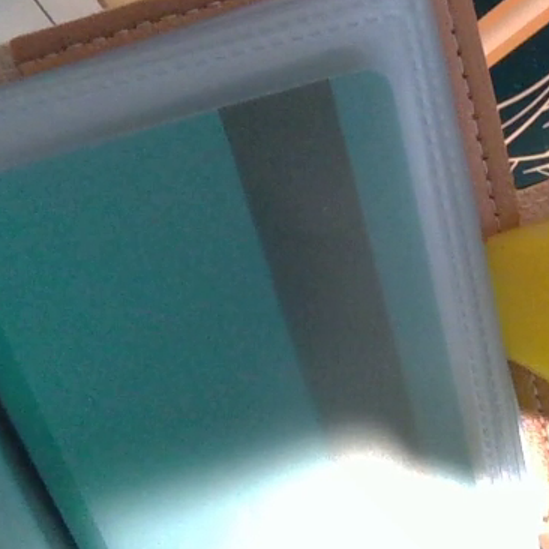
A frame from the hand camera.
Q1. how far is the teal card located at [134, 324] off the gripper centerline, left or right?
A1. 0.027 meters left

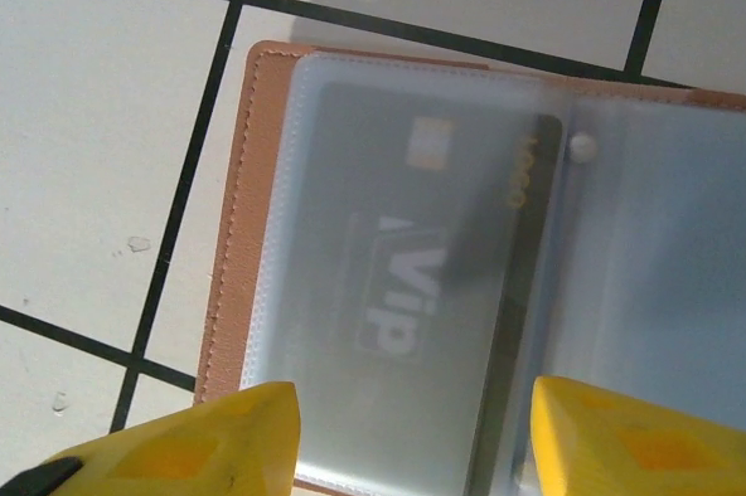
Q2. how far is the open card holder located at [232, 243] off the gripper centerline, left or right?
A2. 0.043 meters left

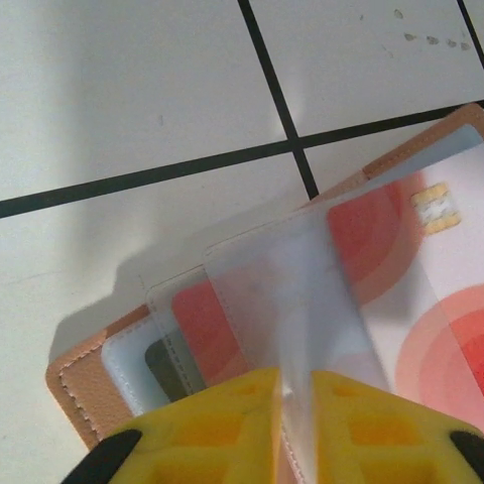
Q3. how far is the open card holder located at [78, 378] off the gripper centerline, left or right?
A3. 0.048 meters left

